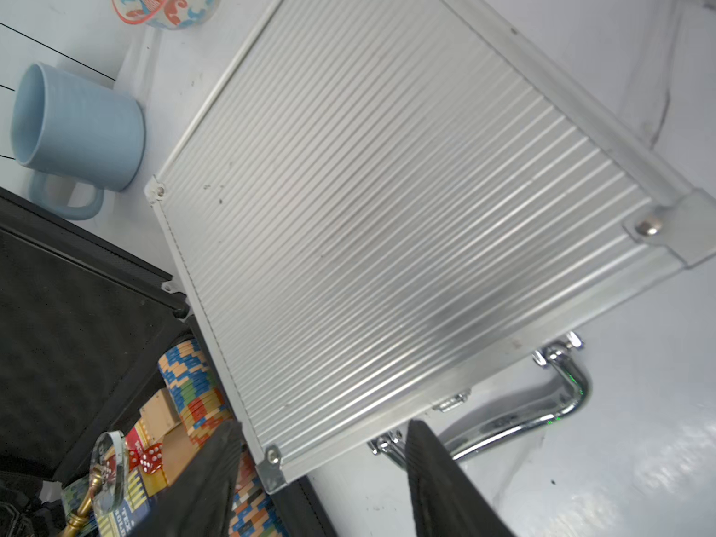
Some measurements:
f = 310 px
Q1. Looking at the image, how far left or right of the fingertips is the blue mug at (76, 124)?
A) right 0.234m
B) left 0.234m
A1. B)

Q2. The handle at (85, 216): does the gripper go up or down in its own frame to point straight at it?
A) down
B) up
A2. A)

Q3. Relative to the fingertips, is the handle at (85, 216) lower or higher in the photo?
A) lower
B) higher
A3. B)

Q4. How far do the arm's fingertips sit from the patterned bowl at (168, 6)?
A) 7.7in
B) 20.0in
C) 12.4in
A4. C)

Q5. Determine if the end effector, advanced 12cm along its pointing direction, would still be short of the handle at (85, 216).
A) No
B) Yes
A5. B)

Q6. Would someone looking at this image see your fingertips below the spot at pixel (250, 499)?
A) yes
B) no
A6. B)

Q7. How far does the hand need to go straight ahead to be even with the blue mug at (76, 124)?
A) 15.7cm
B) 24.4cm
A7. B)

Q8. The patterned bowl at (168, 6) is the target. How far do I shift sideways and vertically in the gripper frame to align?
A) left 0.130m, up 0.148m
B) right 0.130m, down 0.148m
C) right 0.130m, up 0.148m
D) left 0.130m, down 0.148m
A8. A)

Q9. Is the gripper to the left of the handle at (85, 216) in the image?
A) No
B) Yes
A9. A)

